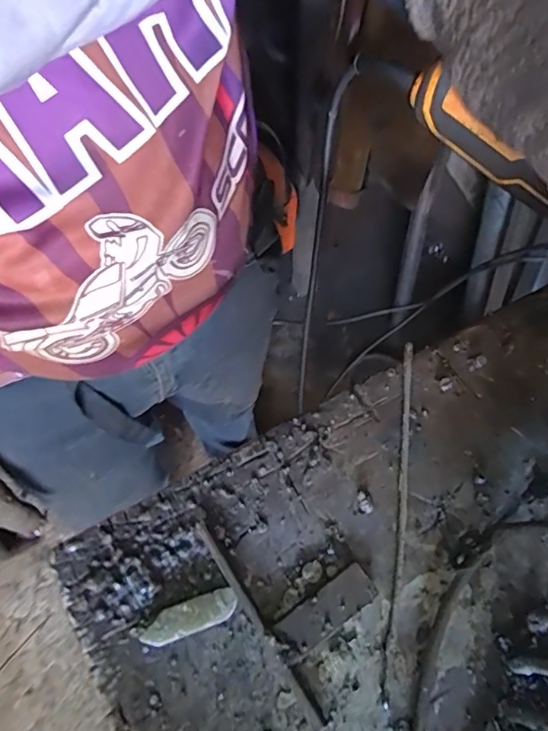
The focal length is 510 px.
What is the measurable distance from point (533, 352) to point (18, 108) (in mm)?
261

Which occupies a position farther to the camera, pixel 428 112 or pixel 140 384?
pixel 140 384

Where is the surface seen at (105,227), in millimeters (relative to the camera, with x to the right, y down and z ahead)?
(-77, -63, 231)

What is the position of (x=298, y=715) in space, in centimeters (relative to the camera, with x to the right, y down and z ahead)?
(0.9, 13.2, 19.1)

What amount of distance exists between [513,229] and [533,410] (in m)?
0.835

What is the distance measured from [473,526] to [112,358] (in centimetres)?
21.6

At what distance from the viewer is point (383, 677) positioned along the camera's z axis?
19.7 centimetres

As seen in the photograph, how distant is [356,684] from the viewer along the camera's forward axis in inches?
7.73

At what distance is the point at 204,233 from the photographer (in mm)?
270

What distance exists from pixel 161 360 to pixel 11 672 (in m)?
0.875

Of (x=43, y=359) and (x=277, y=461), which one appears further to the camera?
(x=43, y=359)

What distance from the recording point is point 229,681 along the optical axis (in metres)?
0.196

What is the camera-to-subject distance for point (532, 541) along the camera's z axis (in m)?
0.222

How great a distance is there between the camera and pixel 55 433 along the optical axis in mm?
453

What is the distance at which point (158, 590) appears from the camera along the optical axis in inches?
8.15

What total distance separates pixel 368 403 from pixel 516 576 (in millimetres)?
97

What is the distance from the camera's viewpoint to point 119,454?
1.733ft

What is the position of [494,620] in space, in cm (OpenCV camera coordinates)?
(9.1, 10.5, 20.9)

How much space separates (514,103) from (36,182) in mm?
184

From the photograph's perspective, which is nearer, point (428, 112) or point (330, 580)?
point (330, 580)

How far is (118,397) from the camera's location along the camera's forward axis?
1.528 feet

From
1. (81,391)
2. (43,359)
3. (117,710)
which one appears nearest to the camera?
(117,710)

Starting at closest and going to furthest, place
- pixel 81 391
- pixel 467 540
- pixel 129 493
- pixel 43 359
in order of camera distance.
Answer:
pixel 467 540
pixel 43 359
pixel 81 391
pixel 129 493
